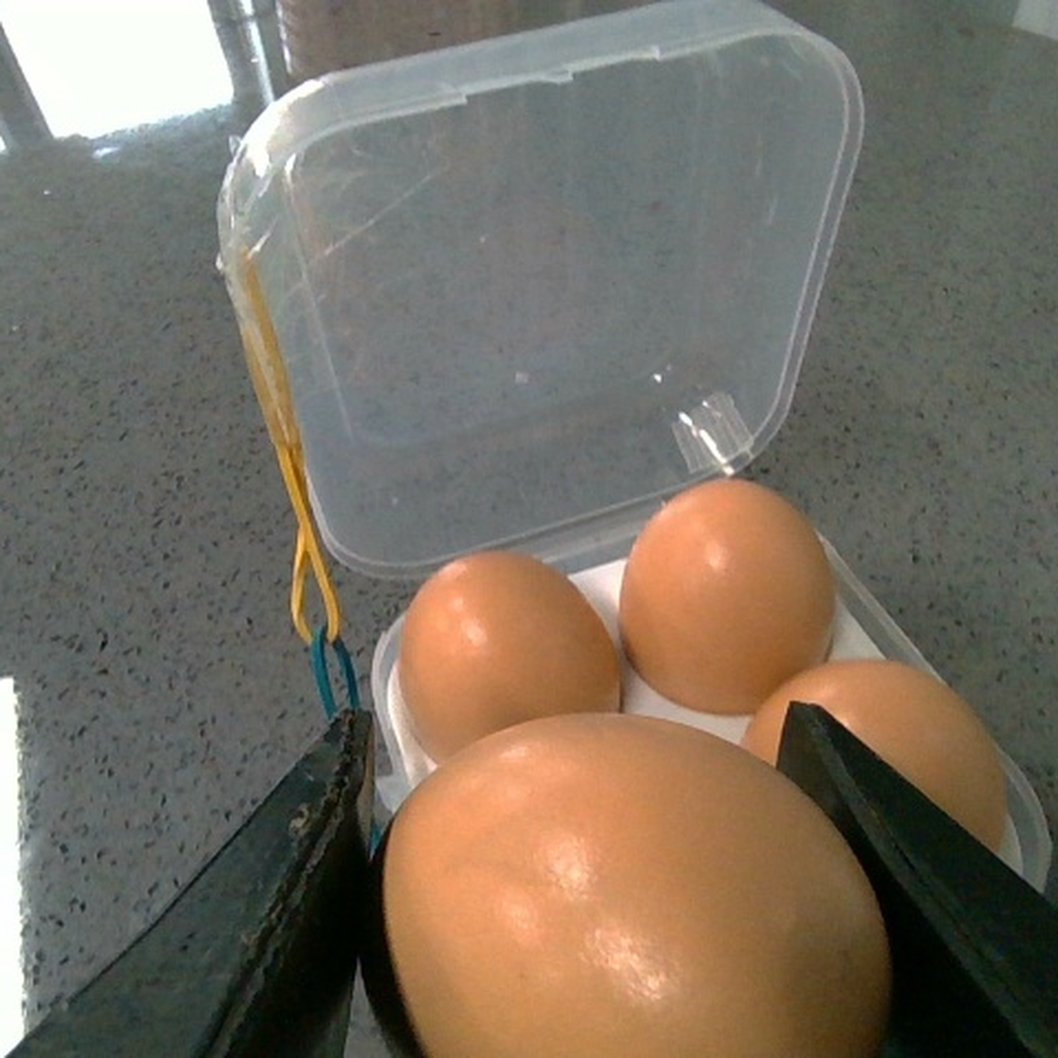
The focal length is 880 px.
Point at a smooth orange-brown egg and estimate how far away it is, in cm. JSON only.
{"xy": [726, 583], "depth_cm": 16.0}
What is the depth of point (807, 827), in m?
0.076
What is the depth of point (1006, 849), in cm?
13.4
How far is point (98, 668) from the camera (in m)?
0.234
